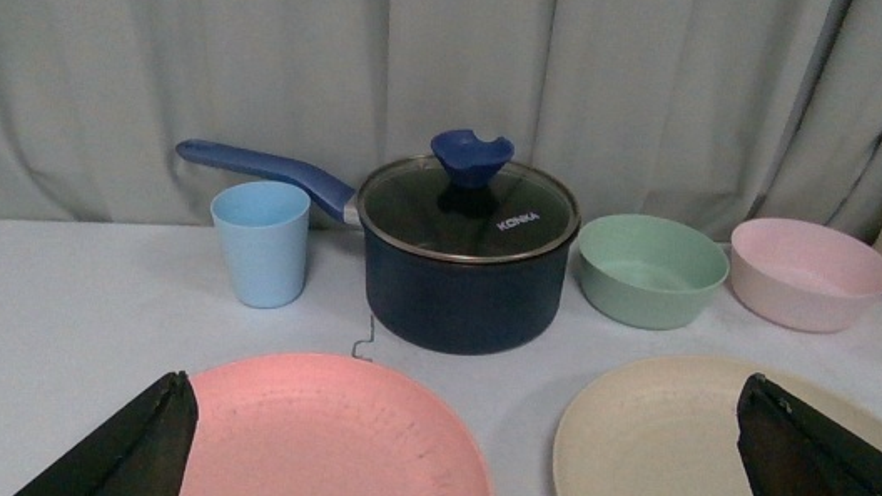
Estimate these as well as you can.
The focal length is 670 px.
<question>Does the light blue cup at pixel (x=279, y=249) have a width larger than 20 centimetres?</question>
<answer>no</answer>
